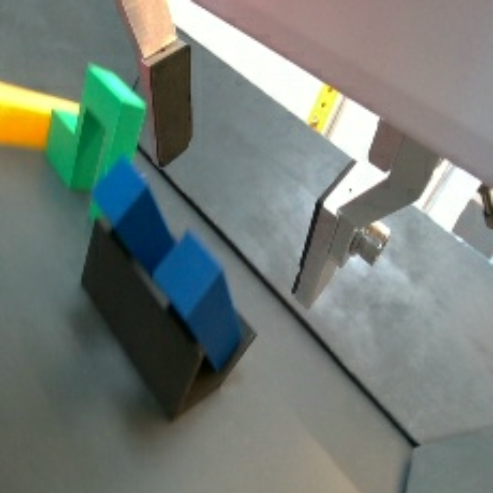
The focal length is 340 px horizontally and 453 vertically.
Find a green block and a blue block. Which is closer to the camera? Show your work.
Green block: at (82, 148), depth: about 35.6 cm
Blue block: at (193, 284), depth: about 18.8 cm
Compare the depths: 18.8 < 35.6
Closer to the camera: blue block
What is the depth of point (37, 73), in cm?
45.6
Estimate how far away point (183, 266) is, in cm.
19.3
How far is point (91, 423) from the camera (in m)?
0.200
